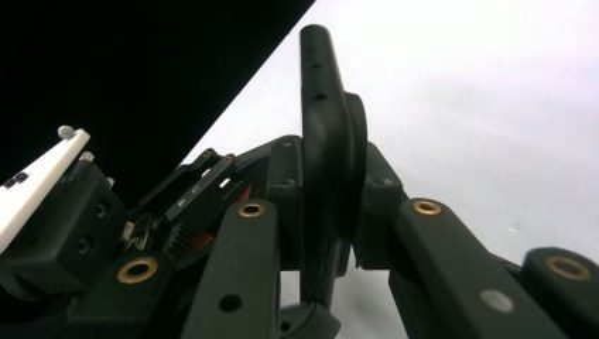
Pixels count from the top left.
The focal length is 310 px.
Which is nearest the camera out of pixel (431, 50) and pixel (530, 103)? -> Pixel (530, 103)
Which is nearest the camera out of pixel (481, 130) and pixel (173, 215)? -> Pixel (173, 215)
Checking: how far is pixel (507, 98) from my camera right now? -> 0.237 m
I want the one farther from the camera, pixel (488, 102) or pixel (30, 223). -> Pixel (488, 102)
